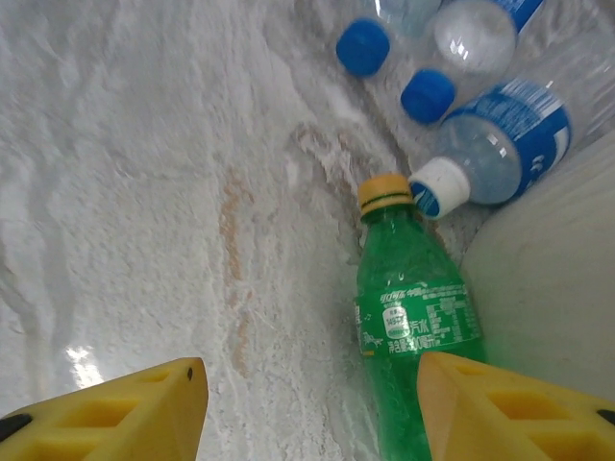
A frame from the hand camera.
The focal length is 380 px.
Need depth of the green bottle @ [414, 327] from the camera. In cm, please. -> ~16.7 centimetres
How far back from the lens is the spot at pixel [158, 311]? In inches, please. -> ~8.3 inches
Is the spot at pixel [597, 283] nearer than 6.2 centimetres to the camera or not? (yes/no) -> No
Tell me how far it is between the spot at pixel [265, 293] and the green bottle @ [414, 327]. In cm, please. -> ~9.1 centimetres
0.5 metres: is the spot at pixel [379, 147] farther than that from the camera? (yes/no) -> No
